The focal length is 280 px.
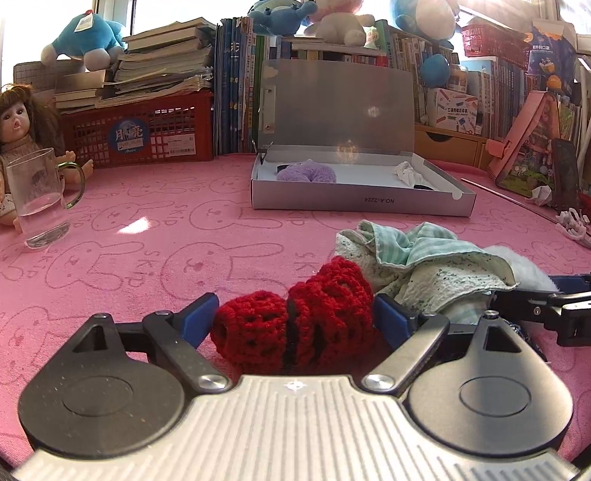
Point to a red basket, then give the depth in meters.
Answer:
(142,133), 0.494 meters

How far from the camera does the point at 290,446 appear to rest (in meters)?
0.042

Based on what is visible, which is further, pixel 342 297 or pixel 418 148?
pixel 418 148

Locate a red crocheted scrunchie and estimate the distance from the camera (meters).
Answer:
(297, 319), 0.121 meters

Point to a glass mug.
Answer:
[39, 198]

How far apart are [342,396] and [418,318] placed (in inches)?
2.24

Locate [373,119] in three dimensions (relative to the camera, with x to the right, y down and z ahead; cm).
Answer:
(15.5, -24.1, 51.4)

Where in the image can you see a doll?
(17, 122)

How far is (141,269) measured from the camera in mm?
215

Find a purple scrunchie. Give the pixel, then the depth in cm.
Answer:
(306, 173), 35.5 cm

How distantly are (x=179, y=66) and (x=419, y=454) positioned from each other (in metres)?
0.587

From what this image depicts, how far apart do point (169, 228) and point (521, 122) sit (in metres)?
0.697

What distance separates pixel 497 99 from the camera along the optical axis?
1.702 ft

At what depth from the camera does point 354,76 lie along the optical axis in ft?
1.623

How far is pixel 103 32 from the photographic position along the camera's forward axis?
35.7 centimetres

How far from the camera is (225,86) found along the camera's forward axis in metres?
0.483

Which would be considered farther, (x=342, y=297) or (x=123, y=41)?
(x=123, y=41)

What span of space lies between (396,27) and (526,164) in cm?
43.2

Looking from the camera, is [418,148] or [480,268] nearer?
[480,268]

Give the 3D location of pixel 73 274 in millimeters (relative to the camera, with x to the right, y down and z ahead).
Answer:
(-202, 32, 198)

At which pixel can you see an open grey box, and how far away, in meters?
(357, 200), 0.320 meters

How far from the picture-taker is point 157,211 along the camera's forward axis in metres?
0.315

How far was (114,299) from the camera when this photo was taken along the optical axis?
18.0 centimetres
